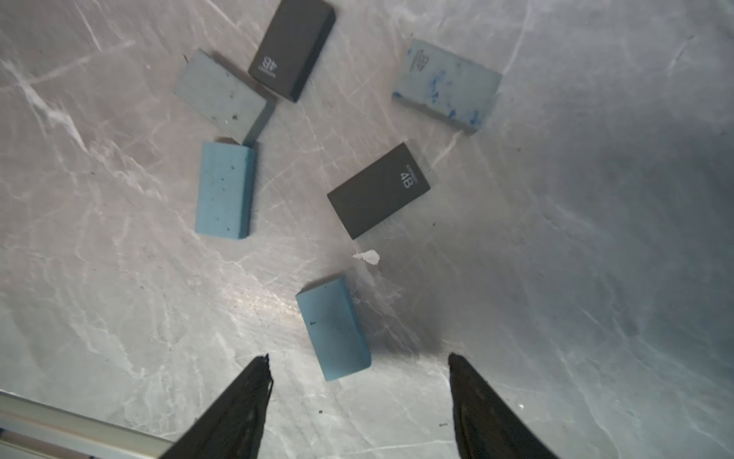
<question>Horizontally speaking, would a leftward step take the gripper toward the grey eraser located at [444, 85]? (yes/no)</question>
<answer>No</answer>
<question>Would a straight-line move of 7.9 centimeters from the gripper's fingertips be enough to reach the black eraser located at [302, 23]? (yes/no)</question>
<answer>No</answer>
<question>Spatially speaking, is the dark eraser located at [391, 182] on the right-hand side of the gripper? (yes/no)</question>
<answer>Yes</answer>
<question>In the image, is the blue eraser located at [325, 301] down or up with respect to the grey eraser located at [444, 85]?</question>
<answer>Down</answer>
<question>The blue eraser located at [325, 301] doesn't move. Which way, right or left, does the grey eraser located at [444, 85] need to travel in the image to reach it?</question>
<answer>Left</answer>
